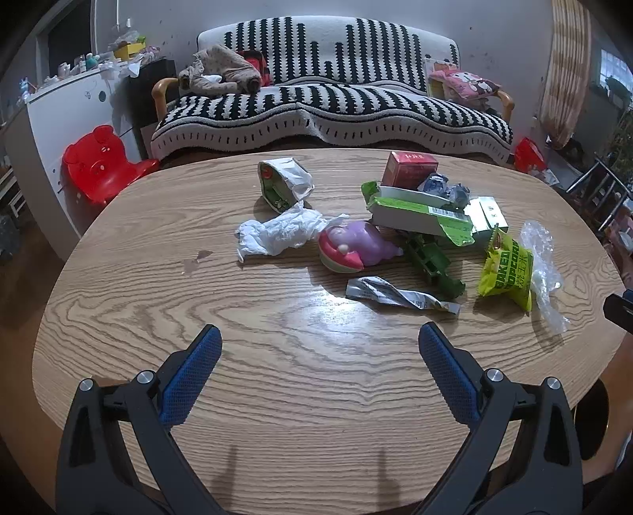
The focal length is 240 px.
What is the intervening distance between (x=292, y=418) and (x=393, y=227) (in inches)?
7.56

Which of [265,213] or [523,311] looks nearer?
[523,311]

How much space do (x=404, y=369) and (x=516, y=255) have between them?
16.7 centimetres

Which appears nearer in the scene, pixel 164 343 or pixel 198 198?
pixel 164 343

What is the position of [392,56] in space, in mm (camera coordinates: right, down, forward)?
(432, -1152, 998)

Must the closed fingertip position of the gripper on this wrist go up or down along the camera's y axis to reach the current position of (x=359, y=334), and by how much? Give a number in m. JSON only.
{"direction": "down", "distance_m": 0.032}

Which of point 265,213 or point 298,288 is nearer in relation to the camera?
point 298,288

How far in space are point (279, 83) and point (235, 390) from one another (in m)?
1.363

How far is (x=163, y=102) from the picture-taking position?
715 millimetres

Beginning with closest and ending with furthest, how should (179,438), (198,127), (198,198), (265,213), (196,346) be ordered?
1. (196,346)
2. (179,438)
3. (265,213)
4. (198,198)
5. (198,127)

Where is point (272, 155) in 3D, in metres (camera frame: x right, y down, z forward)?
(-0.089, -0.198, 0.441)

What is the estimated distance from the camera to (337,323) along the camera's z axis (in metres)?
0.208

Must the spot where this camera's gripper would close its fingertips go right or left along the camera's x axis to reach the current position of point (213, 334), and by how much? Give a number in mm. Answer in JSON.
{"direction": "left", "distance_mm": 49}

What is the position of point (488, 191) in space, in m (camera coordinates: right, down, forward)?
(0.331, -0.126, 0.376)

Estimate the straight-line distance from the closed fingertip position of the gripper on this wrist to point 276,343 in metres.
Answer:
0.082

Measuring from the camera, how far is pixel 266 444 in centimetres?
13.6

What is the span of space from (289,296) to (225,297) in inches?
2.51

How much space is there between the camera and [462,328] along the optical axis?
0.649 feet

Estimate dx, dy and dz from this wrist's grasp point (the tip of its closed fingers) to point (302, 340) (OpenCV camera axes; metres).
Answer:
(-0.013, 0.036, 0.066)

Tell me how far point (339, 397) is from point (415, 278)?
0.143 m

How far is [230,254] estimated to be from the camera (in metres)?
0.264

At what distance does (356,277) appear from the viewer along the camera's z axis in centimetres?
24.1

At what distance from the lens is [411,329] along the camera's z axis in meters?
0.201

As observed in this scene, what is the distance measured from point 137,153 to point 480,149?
1910mm

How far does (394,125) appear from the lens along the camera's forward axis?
2.620 ft

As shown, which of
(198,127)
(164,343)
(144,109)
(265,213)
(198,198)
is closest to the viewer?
(164,343)

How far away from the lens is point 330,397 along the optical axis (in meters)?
0.163
